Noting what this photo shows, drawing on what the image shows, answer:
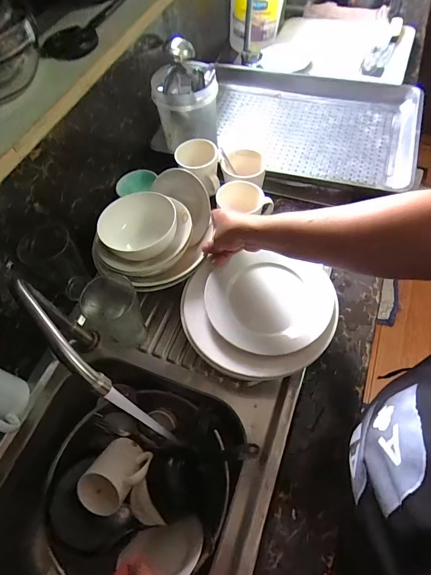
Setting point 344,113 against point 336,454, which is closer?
point 336,454

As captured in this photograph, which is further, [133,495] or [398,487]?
[133,495]

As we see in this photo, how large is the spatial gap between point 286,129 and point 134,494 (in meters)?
0.829

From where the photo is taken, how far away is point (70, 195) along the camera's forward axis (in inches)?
24.04

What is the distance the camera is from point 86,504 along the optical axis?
54.3 cm

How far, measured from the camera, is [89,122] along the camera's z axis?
616 millimetres

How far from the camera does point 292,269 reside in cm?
56.9

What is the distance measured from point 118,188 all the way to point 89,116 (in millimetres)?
150

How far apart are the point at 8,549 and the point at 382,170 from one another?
0.945 meters

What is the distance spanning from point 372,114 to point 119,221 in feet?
2.136

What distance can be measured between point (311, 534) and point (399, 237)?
39.3cm

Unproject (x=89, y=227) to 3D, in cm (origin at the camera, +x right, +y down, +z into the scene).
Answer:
(-25.1, -11.9, 66.9)

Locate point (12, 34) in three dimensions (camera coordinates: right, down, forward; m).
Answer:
(-0.199, -0.248, 0.330)

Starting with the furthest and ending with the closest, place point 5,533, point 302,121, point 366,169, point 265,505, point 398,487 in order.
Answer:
point 302,121
point 366,169
point 5,533
point 265,505
point 398,487

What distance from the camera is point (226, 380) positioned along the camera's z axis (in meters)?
0.559

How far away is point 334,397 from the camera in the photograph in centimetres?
52.7

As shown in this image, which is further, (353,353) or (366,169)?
(366,169)

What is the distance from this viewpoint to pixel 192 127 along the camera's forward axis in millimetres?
726

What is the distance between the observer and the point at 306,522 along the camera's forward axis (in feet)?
1.472

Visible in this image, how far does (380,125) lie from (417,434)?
75.2cm

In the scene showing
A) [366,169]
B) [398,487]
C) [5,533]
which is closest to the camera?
[398,487]

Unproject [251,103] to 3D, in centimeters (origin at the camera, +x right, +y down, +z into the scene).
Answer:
(9.6, -49.0, 89.7)

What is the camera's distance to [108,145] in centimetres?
68.8
